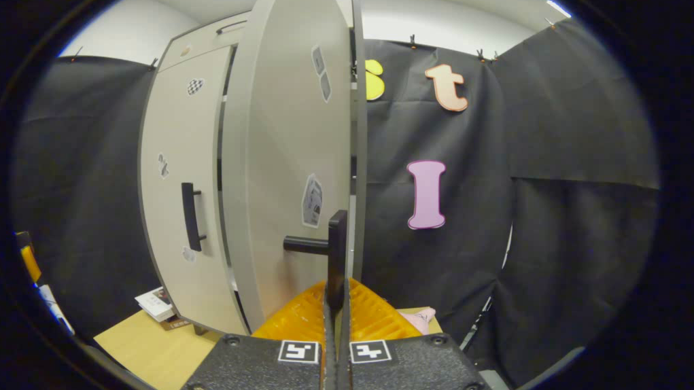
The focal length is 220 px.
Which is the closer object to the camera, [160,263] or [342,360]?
[342,360]

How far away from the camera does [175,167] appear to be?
7.31 inches

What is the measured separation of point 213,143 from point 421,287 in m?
0.586

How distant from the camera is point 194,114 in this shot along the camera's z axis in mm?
175

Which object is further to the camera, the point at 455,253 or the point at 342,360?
the point at 455,253

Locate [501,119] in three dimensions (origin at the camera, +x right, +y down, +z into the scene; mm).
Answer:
(443, -240, 464)

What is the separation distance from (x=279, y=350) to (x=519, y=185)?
0.641 metres

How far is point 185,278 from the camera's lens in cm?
20.9

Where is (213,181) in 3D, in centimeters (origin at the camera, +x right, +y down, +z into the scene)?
(-13.0, -1.6, 18.4)

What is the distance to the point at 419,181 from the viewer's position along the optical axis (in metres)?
0.481

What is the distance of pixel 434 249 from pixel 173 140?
575mm

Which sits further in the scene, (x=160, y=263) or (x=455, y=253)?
(x=455, y=253)

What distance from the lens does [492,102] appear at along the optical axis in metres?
0.461

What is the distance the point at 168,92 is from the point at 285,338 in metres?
0.309

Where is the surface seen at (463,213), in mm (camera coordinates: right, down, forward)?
(295, 51, 492)

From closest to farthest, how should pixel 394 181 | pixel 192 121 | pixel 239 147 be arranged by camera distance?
pixel 239 147
pixel 192 121
pixel 394 181

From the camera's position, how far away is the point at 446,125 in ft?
1.542

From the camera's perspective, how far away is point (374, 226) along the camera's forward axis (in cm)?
49.9

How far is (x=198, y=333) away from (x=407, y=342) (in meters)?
0.586

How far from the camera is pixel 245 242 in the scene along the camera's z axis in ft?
0.316

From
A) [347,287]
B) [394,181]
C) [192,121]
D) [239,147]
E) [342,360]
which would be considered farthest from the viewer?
[394,181]

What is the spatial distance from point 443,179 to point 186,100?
0.521m

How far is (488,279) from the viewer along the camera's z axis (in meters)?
0.513
